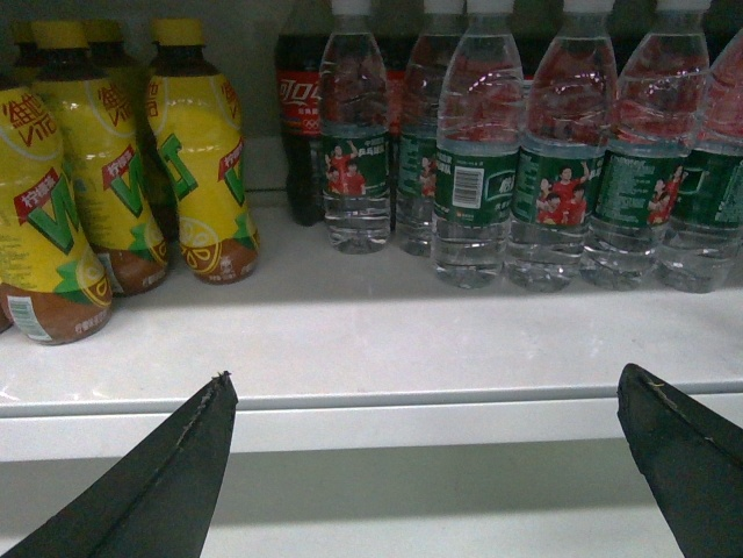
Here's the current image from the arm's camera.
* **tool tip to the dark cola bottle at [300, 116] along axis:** 0.40 m
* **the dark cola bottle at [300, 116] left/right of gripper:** Left
